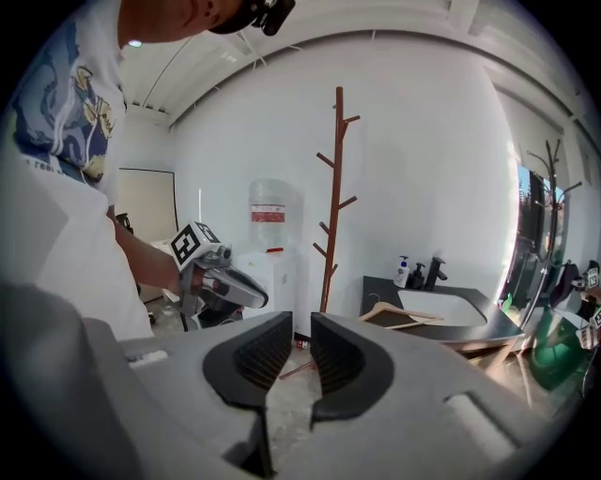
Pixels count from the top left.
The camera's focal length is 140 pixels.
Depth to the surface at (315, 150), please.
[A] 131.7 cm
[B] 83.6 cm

B

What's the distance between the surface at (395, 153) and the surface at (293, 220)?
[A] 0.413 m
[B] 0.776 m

B

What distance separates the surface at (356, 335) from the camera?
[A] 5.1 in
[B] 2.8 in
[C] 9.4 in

B

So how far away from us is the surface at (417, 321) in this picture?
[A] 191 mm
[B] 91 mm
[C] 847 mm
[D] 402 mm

D

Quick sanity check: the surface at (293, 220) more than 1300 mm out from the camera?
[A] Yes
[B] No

B

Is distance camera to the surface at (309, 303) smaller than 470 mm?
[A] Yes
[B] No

B

